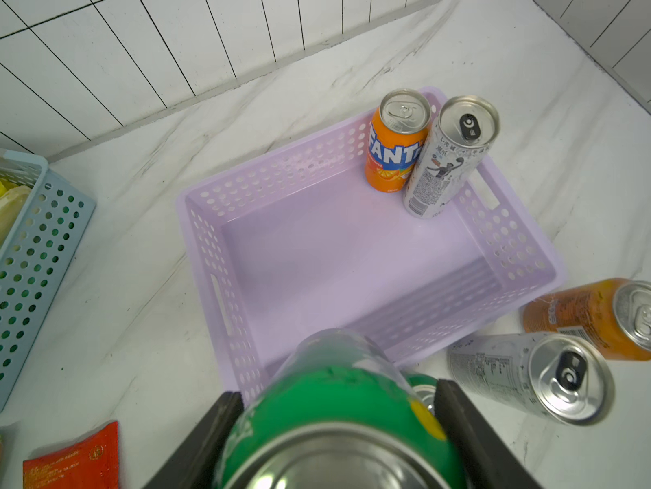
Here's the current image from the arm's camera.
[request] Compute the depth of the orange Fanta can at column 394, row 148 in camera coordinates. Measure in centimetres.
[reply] 29.0
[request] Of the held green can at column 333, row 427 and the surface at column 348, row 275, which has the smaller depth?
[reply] held green can at column 333, row 427
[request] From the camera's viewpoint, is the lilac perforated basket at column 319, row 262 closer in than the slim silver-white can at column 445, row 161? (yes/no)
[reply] No.
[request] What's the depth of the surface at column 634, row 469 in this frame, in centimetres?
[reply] 28.5
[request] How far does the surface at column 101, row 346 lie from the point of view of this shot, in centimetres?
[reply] 33.2
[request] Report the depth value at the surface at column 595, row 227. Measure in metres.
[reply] 0.357
